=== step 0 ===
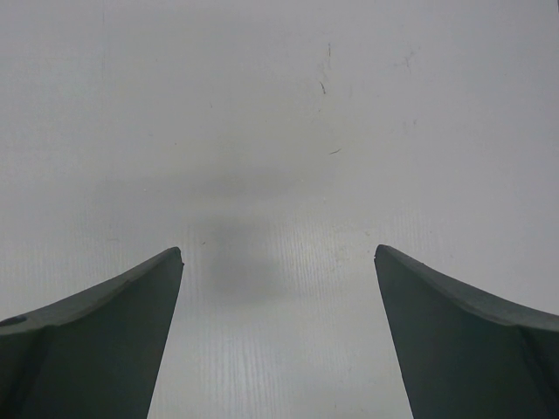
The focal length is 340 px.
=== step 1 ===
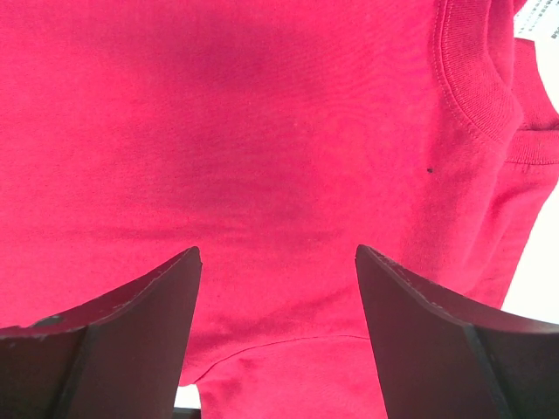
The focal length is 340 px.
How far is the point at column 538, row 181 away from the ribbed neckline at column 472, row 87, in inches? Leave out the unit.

3.2

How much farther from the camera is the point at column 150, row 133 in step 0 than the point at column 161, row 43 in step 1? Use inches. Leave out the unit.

6.0

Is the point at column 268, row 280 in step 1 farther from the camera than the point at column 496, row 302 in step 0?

yes

